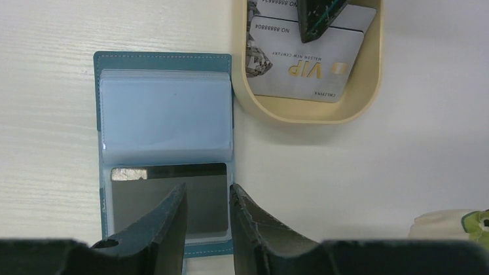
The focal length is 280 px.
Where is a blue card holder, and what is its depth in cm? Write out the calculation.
Pixel: (164, 94)
Edges: (99, 155), (232, 152)
Span in the image = √((232 − 99)² + (155 − 152)²) = 133 px
Actual span ≈ 9.8 cm
Depth = focal length × actual span ÷ span in the image = 280 × 9.8 ÷ 133 = 20.6 cm
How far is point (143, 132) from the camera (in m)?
0.206
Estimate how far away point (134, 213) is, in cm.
20.9
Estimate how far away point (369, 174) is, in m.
0.245
